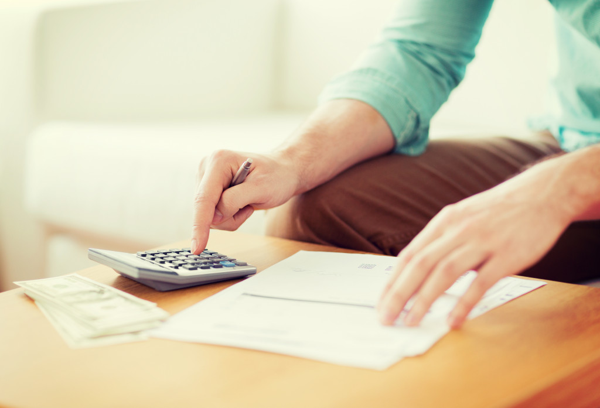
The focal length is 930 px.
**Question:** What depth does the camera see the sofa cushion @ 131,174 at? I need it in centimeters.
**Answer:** 139 cm

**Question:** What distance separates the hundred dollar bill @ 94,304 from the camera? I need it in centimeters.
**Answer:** 70 cm

